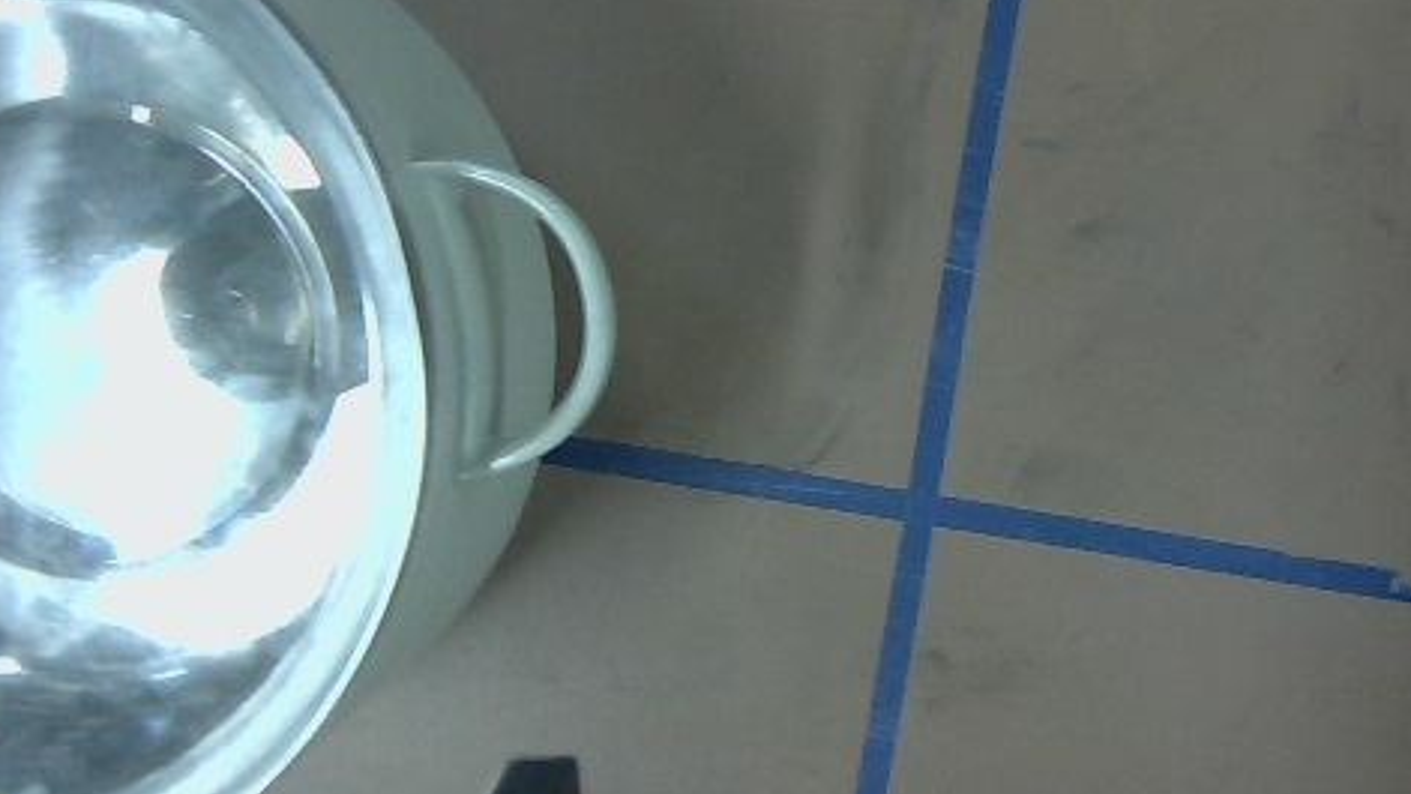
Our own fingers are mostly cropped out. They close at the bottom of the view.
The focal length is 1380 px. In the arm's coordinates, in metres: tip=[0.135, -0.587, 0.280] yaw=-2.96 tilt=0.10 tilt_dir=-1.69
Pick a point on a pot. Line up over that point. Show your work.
Pot: pixel (241, 334)
Spot straight below the gripper: (906, 455)
Offset right in the image ≈ -0.187 m
Offset up in the image ≈ 0.044 m
Image right, in the arm's axes = (cos(yaw), sin(yaw)) = (cos(-2.96), sin(-2.96)) = (-0.984, -0.181)
Image up, in the arm's axes = (-sin(yaw), cos(yaw)) = (0.181, -0.984)
Move = offset right * image right + offset up * image up = -0.187 * (-0.984, -0.181) + 0.044 * (0.181, -0.984) = (0.192, -0.009) m
New position = tip + move = (0.135, -0.587) + (0.192, -0.009) = (0.327, -0.596) m
Length of the move = sqrt(0.192^2 + (-0.009)^2) = 0.192 m
Already lined up (within 0.02 m)? 0.192 >= 0.02, so no
